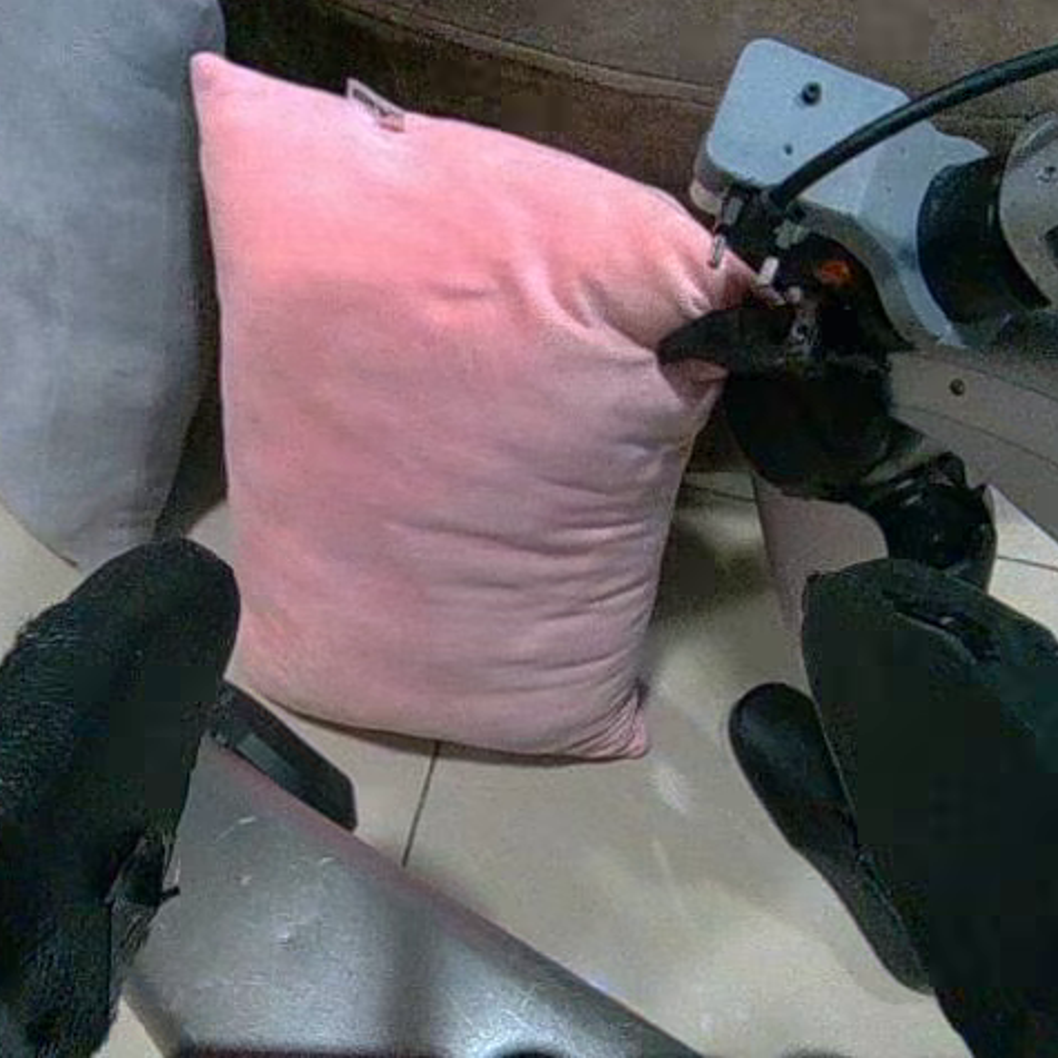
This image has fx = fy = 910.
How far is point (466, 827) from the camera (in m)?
0.595
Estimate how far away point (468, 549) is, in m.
0.439
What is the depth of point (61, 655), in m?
0.070
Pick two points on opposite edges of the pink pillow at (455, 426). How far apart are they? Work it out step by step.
True size ~ 22.8 cm
Edge pixels: (223, 378), (681, 473)
Size in pixels = sqrt((681 - 223)**2 + (473 - 378)**2) = 468 px
